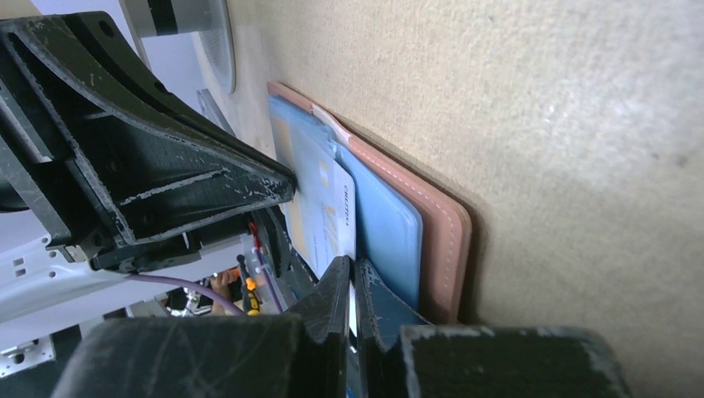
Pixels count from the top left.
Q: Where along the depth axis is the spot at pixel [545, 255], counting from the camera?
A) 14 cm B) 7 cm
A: B
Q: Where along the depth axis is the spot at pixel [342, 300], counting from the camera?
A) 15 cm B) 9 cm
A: B
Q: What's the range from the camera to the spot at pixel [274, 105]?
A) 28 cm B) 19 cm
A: B
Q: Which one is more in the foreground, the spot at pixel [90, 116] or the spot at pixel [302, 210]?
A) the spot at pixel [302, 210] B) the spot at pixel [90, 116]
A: B
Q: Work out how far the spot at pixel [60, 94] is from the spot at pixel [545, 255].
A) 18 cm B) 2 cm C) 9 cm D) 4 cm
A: A
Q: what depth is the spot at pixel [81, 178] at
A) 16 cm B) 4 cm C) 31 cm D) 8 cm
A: A
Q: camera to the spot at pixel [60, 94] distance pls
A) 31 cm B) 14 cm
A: B
